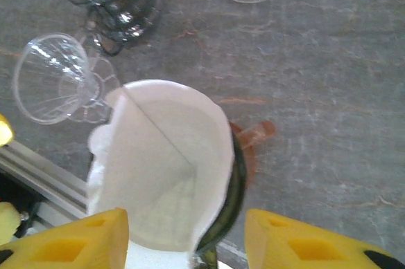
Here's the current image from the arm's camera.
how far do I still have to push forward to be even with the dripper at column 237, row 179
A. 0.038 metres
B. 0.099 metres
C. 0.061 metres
C
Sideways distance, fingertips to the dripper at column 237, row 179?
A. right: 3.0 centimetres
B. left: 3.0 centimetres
A
